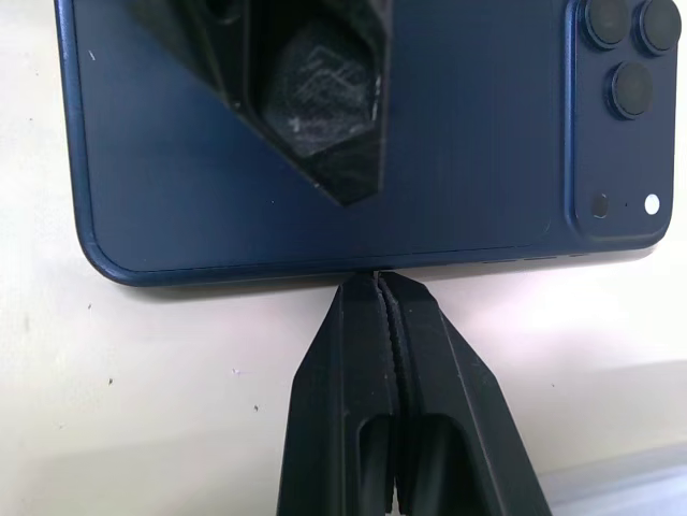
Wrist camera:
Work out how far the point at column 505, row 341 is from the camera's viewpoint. 11.9 cm
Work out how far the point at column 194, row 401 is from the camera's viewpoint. 9.5 cm
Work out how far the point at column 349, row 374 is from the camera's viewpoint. 6.1 cm
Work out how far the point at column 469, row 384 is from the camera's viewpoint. 6.3 cm
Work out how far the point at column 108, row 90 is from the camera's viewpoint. 7.9 cm
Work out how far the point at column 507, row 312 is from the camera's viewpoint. 12.1 cm
